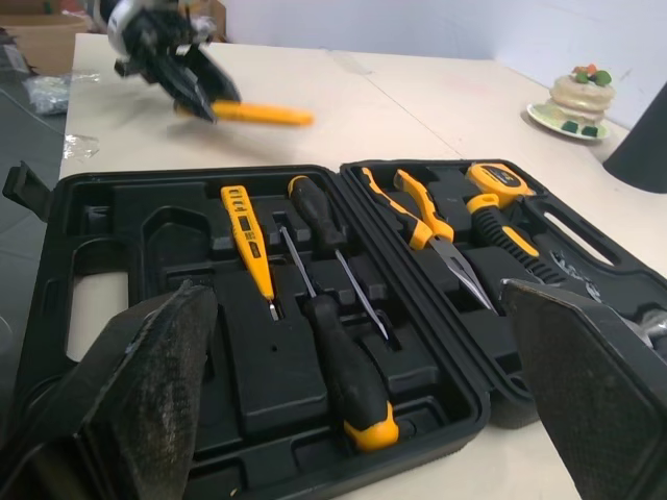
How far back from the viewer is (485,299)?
0.248 meters

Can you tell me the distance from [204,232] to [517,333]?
0.224 meters

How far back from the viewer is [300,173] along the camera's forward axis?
0.323 metres

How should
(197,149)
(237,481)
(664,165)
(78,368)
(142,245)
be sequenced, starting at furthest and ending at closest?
1. (664,165)
2. (197,149)
3. (142,245)
4. (237,481)
5. (78,368)

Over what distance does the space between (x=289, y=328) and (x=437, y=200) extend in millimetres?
174

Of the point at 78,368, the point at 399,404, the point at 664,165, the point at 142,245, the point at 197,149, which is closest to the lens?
the point at 78,368

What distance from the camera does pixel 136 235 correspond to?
246 millimetres

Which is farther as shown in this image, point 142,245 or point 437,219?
point 437,219

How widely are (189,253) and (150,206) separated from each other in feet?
0.147

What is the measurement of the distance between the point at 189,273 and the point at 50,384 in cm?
9.7

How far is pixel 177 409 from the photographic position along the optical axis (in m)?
0.073

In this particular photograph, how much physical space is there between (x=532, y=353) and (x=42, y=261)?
230 mm

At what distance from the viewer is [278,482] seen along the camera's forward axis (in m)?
0.150

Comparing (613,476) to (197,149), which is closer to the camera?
(613,476)

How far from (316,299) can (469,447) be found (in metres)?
0.106

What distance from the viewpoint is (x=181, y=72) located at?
0.352 meters

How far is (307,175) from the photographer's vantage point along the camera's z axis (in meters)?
0.325

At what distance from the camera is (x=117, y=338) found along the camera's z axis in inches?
2.61

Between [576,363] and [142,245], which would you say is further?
[142,245]

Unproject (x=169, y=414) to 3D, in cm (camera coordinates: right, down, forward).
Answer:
(-2.8, 2.8, 6.9)

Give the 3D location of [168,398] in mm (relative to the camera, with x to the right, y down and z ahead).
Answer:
(-28, 25, 69)

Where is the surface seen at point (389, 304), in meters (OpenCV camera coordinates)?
(0.033, 0.031, 0.242)

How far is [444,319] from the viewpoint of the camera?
226 mm
